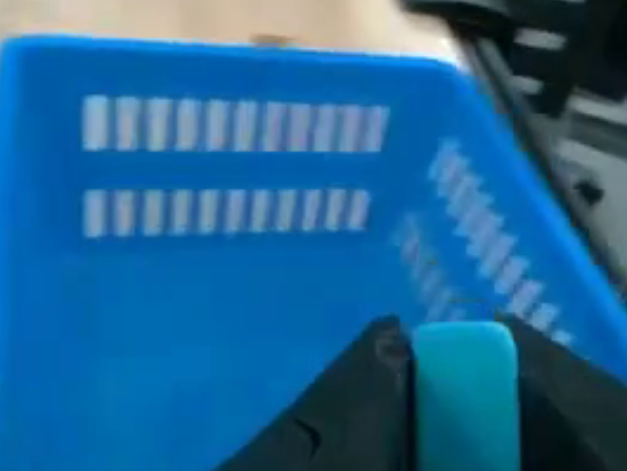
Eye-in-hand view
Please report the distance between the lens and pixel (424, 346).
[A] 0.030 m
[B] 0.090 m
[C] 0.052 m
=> B
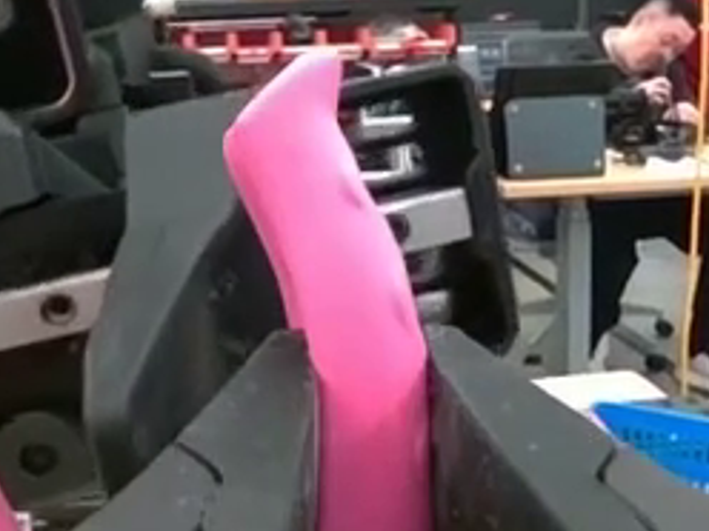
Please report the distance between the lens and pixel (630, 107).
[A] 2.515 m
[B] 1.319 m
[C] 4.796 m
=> A
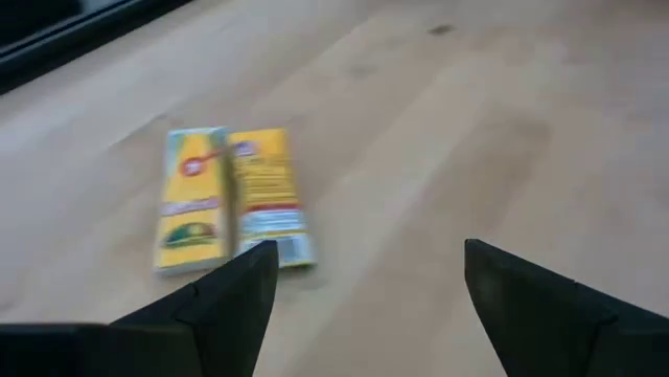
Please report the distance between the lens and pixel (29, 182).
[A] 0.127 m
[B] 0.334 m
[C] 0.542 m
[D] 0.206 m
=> D
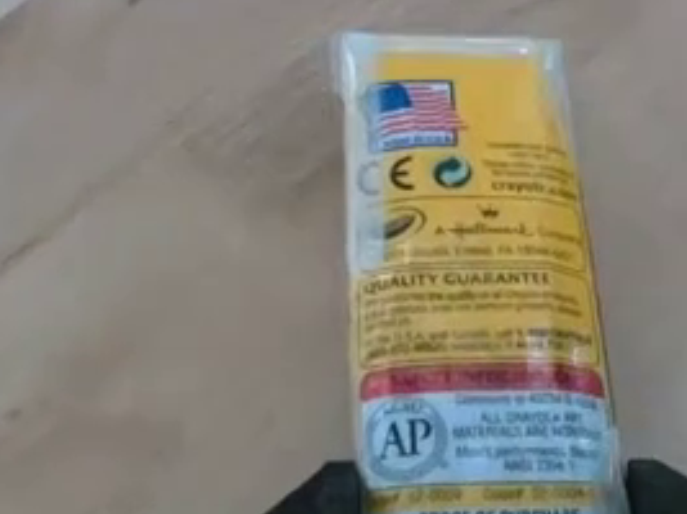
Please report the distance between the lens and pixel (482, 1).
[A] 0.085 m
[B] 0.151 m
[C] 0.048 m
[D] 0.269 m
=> B
